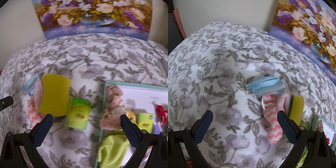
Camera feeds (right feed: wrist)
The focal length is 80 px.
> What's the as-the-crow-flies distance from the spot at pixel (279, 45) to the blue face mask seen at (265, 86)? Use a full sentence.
The real-world distance between the spot at pixel (279, 45) and the blue face mask seen at (265, 86) is approximately 269 millimetres.
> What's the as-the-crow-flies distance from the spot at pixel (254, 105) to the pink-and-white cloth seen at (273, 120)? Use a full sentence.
The real-world distance between the spot at pixel (254, 105) and the pink-and-white cloth seen at (273, 120) is approximately 77 millimetres.
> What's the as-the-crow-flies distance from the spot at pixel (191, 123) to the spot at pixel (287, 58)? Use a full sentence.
The real-world distance between the spot at pixel (191, 123) and the spot at pixel (287, 58) is approximately 441 millimetres.
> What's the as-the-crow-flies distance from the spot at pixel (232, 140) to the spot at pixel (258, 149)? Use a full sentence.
The real-world distance between the spot at pixel (232, 140) and the spot at pixel (258, 149) is approximately 78 millimetres.
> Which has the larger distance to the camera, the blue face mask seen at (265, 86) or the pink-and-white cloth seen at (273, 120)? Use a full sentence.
In terms of distance to the camera, between the blue face mask seen at (265, 86) and the pink-and-white cloth seen at (273, 120) the larger belongs to the blue face mask.
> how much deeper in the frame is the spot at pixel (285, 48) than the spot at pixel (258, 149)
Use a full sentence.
Compared with the spot at pixel (258, 149), the spot at pixel (285, 48) is farther from the lens by 183 millimetres.
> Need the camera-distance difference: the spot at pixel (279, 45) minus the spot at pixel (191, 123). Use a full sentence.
Behind the spot at pixel (191, 123), at a greater camera distance, sits the spot at pixel (279, 45), by 184 millimetres.
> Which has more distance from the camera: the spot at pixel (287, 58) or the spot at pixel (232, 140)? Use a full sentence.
Out of the spot at pixel (232, 140) and the spot at pixel (287, 58), the one further from the camera is the spot at pixel (287, 58).
